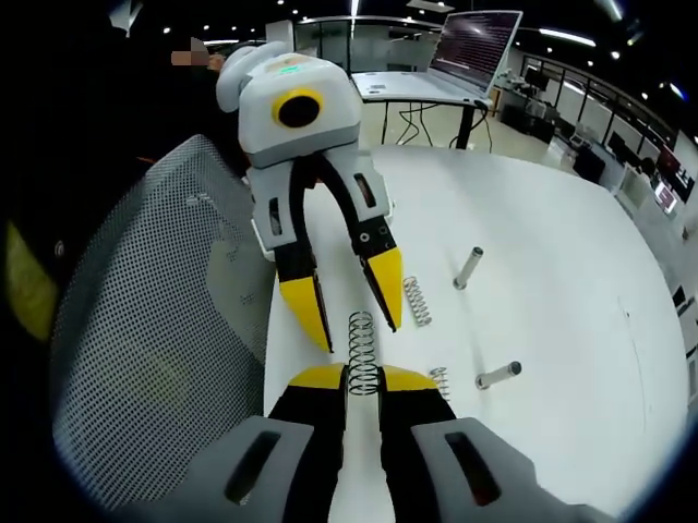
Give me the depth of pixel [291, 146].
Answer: 0.128 m
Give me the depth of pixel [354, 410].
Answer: 0.170 m
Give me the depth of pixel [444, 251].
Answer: 0.276 m
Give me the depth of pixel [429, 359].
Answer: 0.197 m
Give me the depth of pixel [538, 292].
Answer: 0.234 m
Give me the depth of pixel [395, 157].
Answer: 0.429 m
